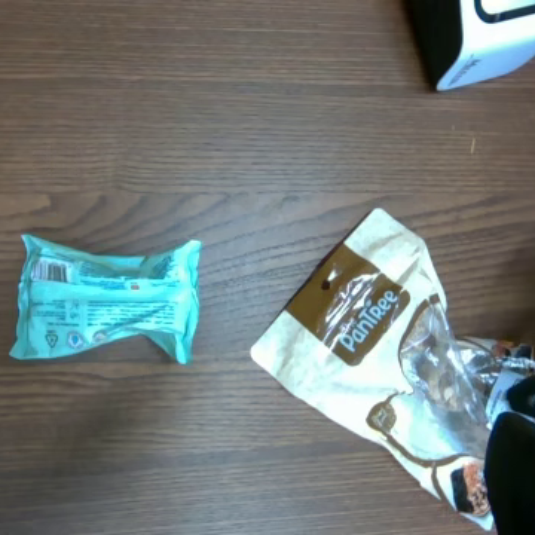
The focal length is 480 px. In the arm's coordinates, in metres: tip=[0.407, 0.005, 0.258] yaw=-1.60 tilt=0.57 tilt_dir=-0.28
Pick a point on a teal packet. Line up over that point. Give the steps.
Teal packet: at (95, 299)
Spot straight below the gripper: (167, 351)
Gap right in the picture ≈ -0.049 m
Gap up in the picture ≈ 0.034 m
Picture right, in the arm's axes = (cos(yaw), sin(yaw)) = (cos(-1.60), sin(-1.60)) = (-0.029, -1.000)
Picture up, in the arm's axes = (-sin(yaw), cos(yaw)) = (1.000, -0.029)
Move = gap right * picture right + gap up * picture up = -0.049 * (-0.029, -1.000) + 0.034 * (1.000, -0.029) = (0.035, 0.048) m
Target = tip + move = (0.407, 0.005) + (0.035, 0.048) = (0.442, 0.053) m
Distance to move = sqrt(0.035^2 + 0.048^2) = 0.059 m
Lined up before the move (within 0.02 m)? 0.059 >= 0.02, so no
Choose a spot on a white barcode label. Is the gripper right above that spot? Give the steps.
White barcode label: at (49, 269)
Spot straight below the gripper: (167, 351)
Gap right in the picture ≈ -0.080 m
Gap up in the picture ≈ 0.054 m
Picture right, in the arm's axes = (cos(yaw), sin(yaw)) = (cos(-1.60), sin(-1.60)) = (-0.029, -1.000)
Picture up, in the arm's axes = (-sin(yaw), cos(yaw)) = (1.000, -0.029)
Move = gap right * picture right + gap up * picture up = -0.080 * (-0.029, -1.000) + 0.054 * (1.000, -0.029) = (0.056, 0.078) m
Target = tip + move = (0.407, 0.005) + (0.056, 0.078) = (0.463, 0.083) m
Distance to move = sqrt(0.056^2 + 0.078^2) = 0.096 m
Lined up (within 0.02 m)? 0.096 >= 0.02, so no
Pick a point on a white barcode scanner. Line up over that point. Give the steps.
White barcode scanner: at (482, 36)
Spot straight below the gripper: (167, 351)
Gap right in the picture ≈ 0.218 m
Gap up in the picture ≈ 0.228 m
Picture right, in the arm's axes = (cos(yaw), sin(yaw)) = (cos(-1.60), sin(-1.60)) = (-0.029, -1.000)
Picture up, in the arm's axes = (-sin(yaw), cos(yaw)) = (1.000, -0.029)
Move = gap right * picture right + gap up * picture up = 0.218 * (-0.029, -1.000) + 0.228 * (1.000, -0.029) = (0.222, -0.225) m
Target = tip + move = (0.407, 0.005) + (0.222, -0.225) = (0.629, -0.220) m
Distance to move = sqrt(0.222^2 + (-0.225)^2) = 0.316 m
Lined up before the move (within 0.02 m)? 0.316 >= 0.02, so no
